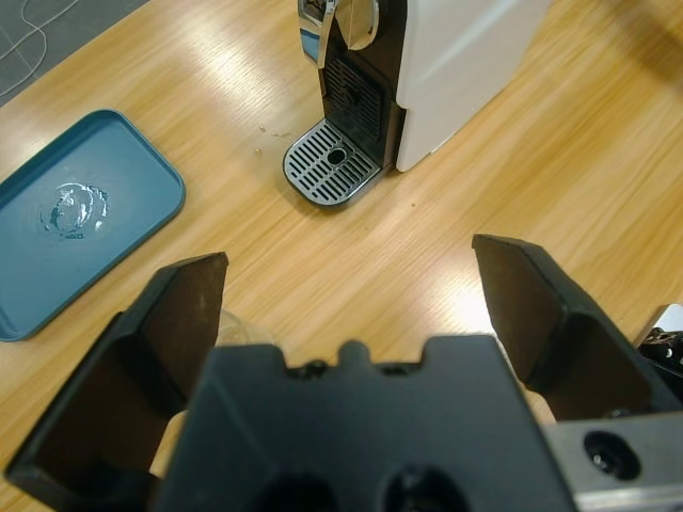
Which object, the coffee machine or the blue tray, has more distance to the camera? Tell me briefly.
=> The blue tray is the more distant one.
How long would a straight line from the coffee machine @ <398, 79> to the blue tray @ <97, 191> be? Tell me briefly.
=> Around 33.4 cm, point to point.
